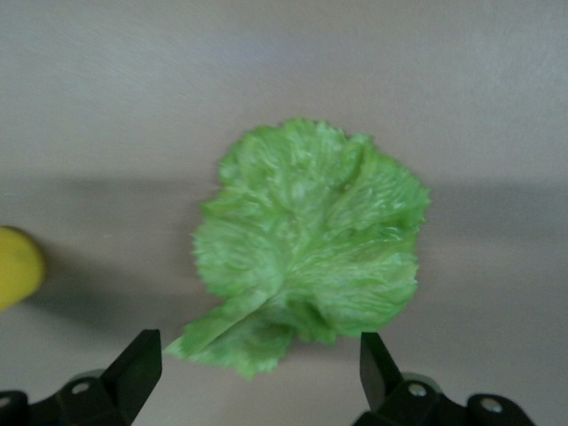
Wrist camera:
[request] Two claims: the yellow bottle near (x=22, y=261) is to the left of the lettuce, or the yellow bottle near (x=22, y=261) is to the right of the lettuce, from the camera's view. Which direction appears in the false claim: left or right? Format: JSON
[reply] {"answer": "right"}
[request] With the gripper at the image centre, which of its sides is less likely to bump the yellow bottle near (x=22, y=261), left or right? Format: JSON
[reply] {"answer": "right"}
